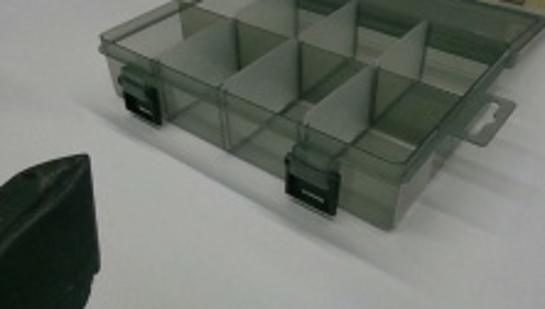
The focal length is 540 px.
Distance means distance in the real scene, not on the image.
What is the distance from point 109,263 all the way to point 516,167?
0.20 metres

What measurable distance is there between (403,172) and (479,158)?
88 mm

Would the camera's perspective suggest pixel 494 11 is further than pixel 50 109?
Yes

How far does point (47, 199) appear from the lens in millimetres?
73

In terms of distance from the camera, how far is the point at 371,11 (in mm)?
332

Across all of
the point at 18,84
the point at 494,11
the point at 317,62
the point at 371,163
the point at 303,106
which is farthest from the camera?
the point at 494,11

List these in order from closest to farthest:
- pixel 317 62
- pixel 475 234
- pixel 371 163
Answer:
pixel 371 163 → pixel 475 234 → pixel 317 62

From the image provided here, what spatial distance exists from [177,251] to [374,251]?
0.09 meters

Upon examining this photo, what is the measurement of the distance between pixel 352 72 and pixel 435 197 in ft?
0.26

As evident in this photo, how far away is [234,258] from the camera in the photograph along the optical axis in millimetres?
232

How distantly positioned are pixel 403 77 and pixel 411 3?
17.1cm

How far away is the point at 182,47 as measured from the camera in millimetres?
296

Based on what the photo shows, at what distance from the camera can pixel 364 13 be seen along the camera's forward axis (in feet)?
1.10

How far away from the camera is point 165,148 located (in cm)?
29.2

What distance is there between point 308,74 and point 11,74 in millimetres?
202

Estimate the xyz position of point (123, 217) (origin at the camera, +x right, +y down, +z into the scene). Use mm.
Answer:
(-70, 29, 253)

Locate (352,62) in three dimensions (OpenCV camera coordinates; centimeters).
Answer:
(4.2, -4.9, 28.2)

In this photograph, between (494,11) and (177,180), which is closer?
(177,180)

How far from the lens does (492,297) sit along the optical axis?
0.703ft

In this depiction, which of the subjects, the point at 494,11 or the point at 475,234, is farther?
the point at 494,11

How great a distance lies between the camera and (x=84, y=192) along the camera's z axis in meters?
0.08

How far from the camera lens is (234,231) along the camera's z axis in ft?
0.80

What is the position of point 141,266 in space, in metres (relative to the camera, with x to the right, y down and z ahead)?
(-0.056, 0.048, 0.230)
